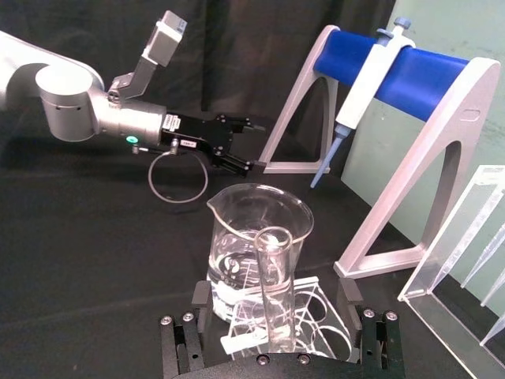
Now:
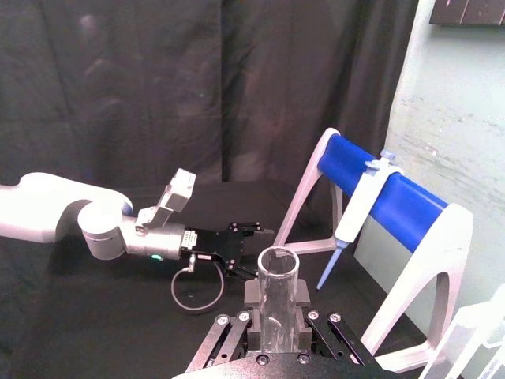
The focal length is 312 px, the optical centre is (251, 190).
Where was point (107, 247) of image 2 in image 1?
[73, 123]
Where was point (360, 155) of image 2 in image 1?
[365, 42]
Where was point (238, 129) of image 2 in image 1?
[222, 52]
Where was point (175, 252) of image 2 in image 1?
[155, 133]
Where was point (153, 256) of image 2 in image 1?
[128, 138]
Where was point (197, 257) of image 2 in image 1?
[180, 142]
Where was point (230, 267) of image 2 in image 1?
[218, 153]
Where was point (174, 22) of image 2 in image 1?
out of view
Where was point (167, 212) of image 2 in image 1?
[150, 68]
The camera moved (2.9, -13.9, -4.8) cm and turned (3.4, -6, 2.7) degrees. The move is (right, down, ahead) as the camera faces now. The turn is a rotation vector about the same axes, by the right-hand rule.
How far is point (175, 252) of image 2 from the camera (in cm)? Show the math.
Match in image 1: (155, 133)
Lens distortion: small
With the camera's turn undone = (155, 133) rotated by (-3.4, 6, -2.7) degrees = (188, 157)
Disparity in y = 157 − 252 = -95 px
Pixels from centre = 157 − 190 = -33 px
Depth = (focal length × move down − pixels from centre × move ahead) / disparity = (312 × (-13.9) − (-33) × (-4.8)) / (-95) = (-4336.8 − 158.4) / (-95) = -4495.2 / (-95) = 47.3 cm
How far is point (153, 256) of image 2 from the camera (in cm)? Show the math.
Match in image 1: (128, 138)
Lens distortion: small
With the camera's turn undone = (128, 138) rotated by (-3.4, 6, -2.7) degrees = (163, 163)
Disparity in y = 163 − 256 = -93 px
Pixels from centre = 163 − 190 = -27 px
Depth = (focal length × move down − pixels from centre × move ahead) / disparity = (312 × (-13.9) − (-27) × (-4.8)) / (-93) = (-4336.8 − 129.6) / (-93) = -4466.4 / (-93) = 48.0 cm
